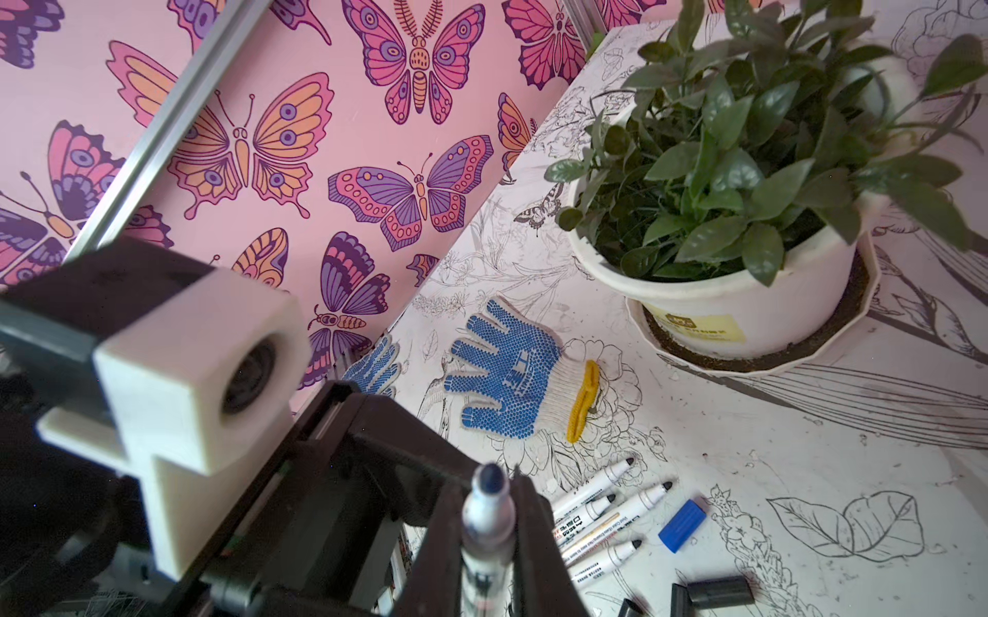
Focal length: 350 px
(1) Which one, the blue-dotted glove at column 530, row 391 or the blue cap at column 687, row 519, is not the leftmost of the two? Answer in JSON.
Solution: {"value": "the blue cap"}
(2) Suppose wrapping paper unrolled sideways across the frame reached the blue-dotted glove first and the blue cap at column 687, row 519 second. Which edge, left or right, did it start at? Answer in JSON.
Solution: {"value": "left"}
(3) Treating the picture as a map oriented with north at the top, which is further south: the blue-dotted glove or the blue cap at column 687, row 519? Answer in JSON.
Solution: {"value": "the blue cap"}
